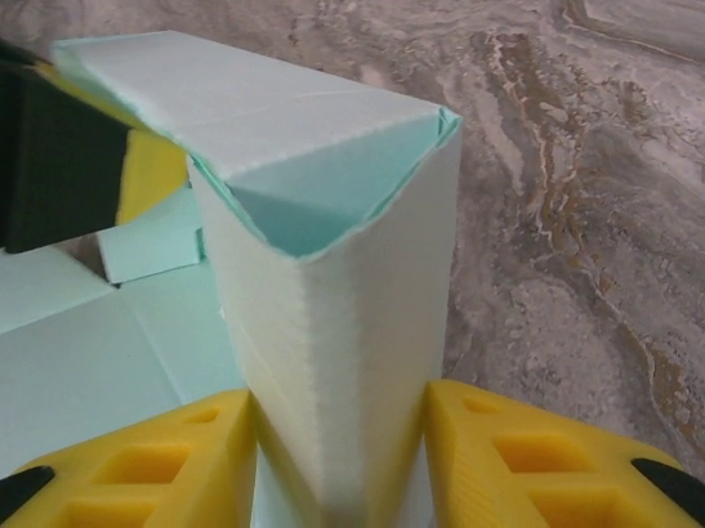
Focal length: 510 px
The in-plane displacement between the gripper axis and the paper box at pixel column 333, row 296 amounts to 0.1 cm to the left and 3.5 cm up.
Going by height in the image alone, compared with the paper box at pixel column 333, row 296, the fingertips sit lower.
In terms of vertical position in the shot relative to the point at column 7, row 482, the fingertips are further up.
